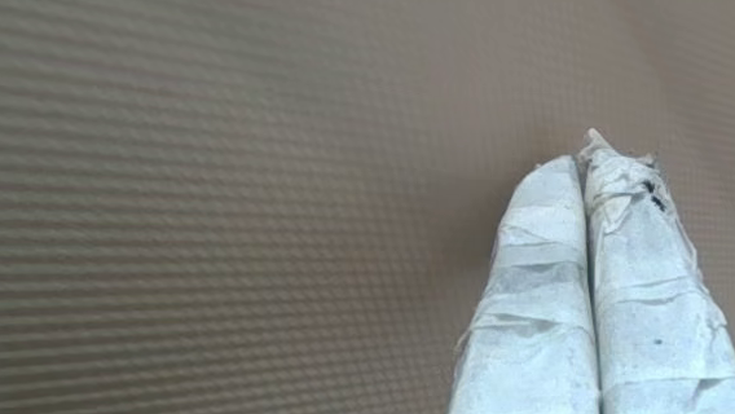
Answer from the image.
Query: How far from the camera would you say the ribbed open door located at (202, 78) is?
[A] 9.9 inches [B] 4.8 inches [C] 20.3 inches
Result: B
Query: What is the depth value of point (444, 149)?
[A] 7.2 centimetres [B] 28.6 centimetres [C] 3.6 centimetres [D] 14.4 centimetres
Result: D
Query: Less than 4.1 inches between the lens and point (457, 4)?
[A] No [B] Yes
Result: A
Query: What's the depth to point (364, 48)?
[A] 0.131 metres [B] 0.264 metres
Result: A
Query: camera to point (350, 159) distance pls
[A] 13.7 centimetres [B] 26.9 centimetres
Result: A
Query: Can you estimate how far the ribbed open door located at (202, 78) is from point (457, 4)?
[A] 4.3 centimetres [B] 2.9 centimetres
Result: A
